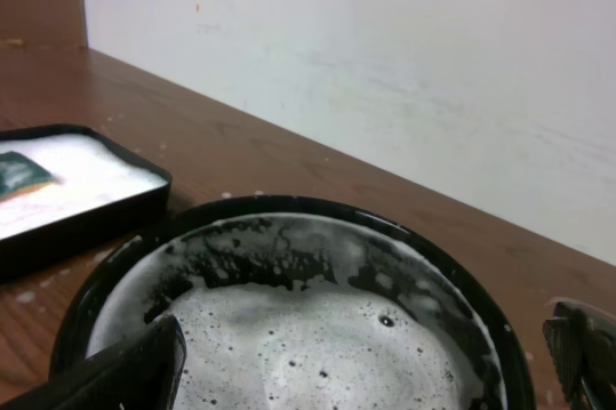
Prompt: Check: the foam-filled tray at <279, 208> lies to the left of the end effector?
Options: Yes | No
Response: Yes

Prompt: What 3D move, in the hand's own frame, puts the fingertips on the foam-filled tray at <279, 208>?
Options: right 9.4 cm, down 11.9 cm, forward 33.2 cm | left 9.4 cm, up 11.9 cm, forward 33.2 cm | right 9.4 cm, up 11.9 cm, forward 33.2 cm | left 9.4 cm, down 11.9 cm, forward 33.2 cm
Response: left 9.4 cm, down 11.9 cm, forward 33.2 cm

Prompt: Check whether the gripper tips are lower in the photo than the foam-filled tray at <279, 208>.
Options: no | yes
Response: yes

